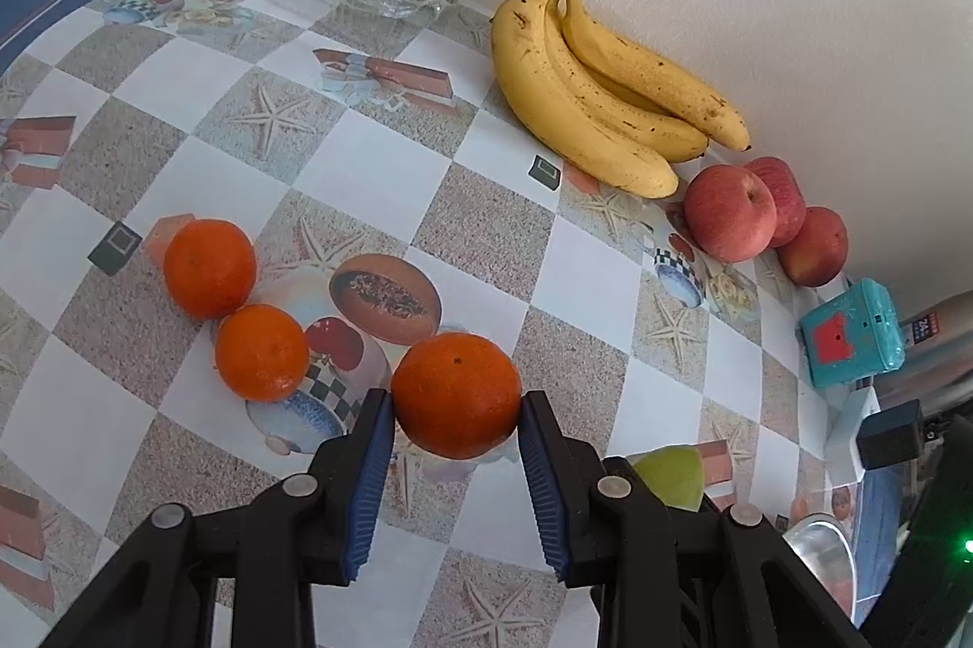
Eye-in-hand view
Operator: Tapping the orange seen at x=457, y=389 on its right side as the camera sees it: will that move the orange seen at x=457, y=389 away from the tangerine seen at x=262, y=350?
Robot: no
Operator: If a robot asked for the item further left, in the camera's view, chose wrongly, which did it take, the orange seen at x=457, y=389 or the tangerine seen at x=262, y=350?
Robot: the orange
